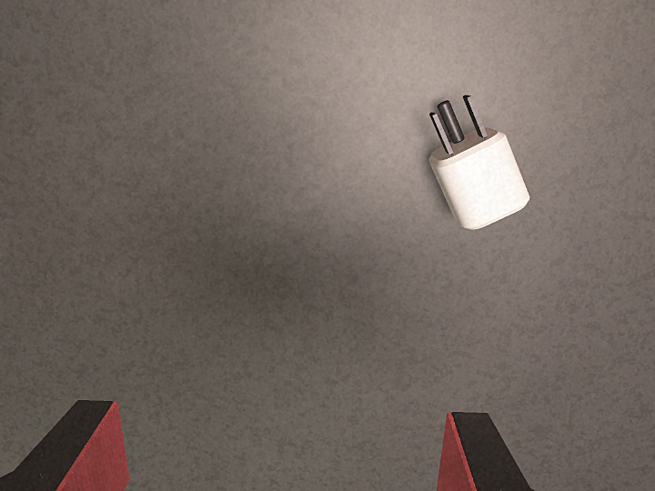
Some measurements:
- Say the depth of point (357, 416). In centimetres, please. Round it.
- About 24 cm
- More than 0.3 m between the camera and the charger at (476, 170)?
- No
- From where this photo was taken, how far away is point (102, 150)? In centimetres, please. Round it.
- About 19 cm
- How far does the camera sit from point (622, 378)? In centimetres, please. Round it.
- About 23 cm
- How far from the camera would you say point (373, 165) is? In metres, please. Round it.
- About 0.20 m
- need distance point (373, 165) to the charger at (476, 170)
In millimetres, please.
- About 43 mm
